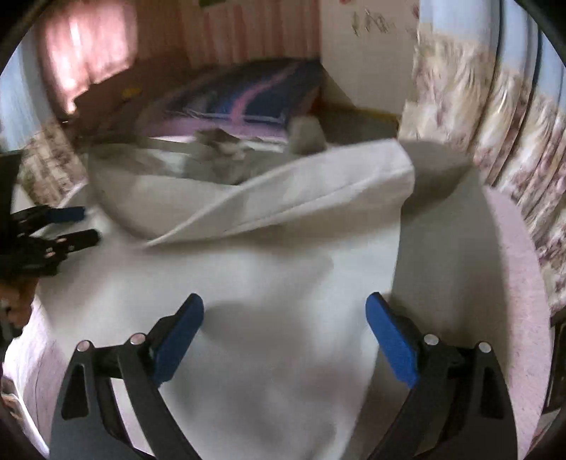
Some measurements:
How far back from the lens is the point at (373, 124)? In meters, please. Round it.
1.9
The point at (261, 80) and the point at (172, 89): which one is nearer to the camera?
point at (261, 80)
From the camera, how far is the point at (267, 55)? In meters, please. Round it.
2.3
